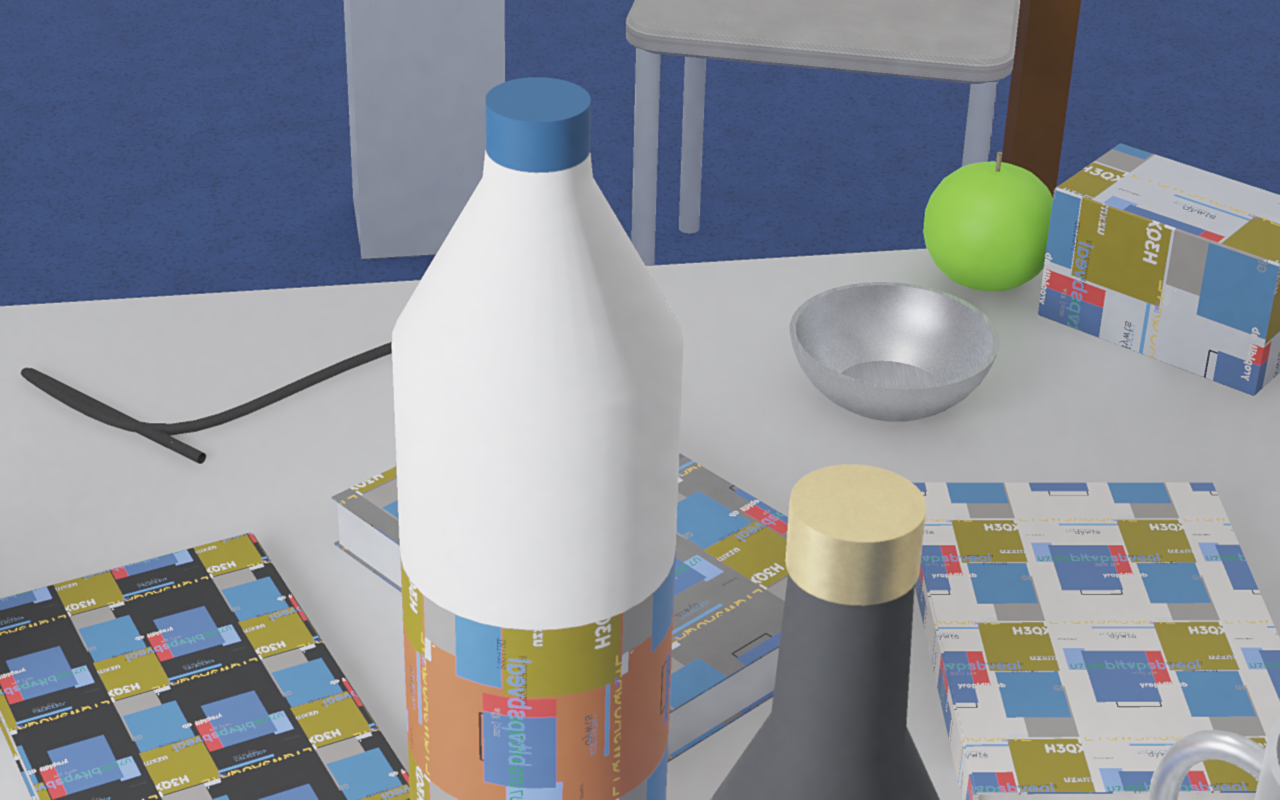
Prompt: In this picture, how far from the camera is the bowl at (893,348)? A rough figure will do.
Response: 114 cm

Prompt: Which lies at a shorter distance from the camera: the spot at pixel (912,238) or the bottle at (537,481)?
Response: the bottle at (537,481)

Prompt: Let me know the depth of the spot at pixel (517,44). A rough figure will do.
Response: 370 cm

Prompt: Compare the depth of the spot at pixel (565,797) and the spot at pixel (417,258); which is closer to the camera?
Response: the spot at pixel (565,797)

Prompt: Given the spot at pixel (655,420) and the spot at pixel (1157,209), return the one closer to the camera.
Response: the spot at pixel (655,420)

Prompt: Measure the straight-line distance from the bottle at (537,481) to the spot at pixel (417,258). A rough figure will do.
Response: 245 cm

